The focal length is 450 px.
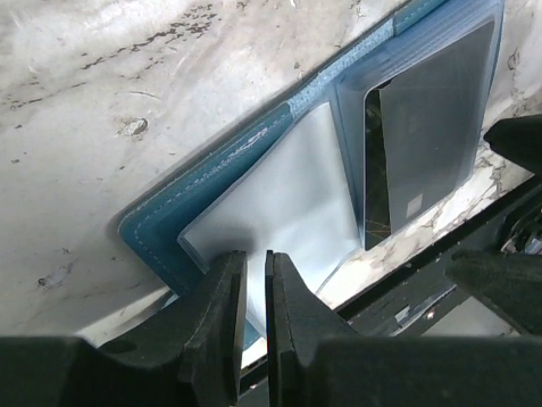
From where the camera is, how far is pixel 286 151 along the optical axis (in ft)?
0.451

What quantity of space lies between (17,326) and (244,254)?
0.067m

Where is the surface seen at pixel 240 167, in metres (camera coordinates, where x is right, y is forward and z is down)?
(-0.009, 0.131, -0.010)

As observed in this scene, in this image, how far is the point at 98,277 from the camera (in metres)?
0.125

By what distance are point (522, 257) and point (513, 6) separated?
10.9cm

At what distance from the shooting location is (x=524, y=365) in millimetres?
32

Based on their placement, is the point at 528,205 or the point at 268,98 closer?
the point at 268,98

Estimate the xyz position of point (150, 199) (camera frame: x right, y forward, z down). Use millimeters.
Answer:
(-32, 119, -1)

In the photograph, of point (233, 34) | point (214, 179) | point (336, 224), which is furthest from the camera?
point (336, 224)

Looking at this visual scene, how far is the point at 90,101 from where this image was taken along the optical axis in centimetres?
9.4

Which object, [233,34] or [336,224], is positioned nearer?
[233,34]

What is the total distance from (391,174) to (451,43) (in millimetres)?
48

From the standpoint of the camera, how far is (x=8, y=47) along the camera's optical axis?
7.9cm

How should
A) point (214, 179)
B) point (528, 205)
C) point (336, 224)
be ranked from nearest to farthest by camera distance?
1. point (214, 179)
2. point (336, 224)
3. point (528, 205)

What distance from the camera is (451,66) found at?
14.5cm

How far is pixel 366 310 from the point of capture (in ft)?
0.951

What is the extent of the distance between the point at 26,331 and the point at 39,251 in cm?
2.7

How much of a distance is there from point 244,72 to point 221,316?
6.1 cm

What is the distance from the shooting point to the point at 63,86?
3.51 inches

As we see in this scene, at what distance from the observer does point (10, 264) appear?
4.12 inches

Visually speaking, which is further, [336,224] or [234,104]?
[336,224]

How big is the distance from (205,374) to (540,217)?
429 mm

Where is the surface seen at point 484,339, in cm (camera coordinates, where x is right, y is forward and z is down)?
(1.6, 3.4, 1.0)
